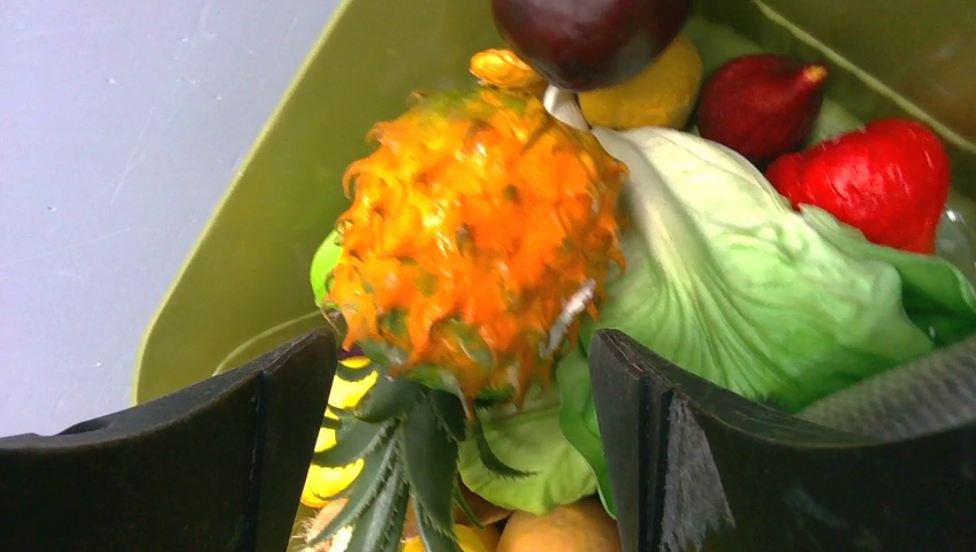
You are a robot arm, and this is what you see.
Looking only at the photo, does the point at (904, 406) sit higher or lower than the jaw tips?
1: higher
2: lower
2
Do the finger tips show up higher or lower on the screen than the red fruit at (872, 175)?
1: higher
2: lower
2
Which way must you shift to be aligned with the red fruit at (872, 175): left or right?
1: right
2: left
1
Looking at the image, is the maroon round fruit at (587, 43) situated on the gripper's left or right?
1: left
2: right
2
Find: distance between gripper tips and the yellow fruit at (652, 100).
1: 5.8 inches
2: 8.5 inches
1
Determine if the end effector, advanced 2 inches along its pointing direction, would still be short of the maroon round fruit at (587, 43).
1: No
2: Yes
2
